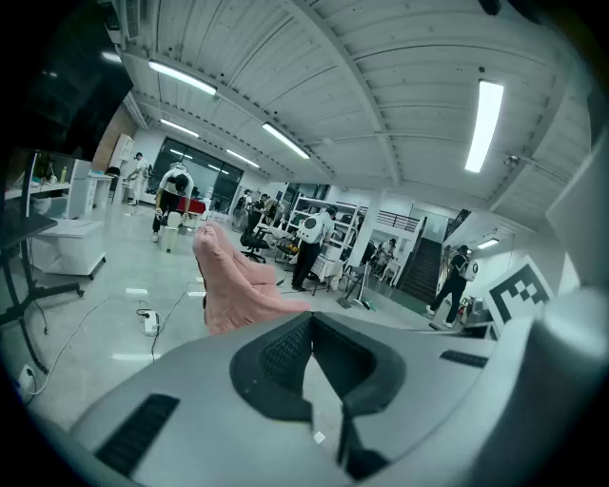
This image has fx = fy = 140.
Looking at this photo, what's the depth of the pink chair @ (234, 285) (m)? roughly 0.535 metres
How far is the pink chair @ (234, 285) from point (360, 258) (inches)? roughly 124.0 inches
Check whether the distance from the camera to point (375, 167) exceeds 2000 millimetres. yes
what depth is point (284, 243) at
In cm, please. roughly 359.2 centimetres
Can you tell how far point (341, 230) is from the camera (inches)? roughly 137.1 inches
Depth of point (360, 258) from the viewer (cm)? roughly 327.3 centimetres
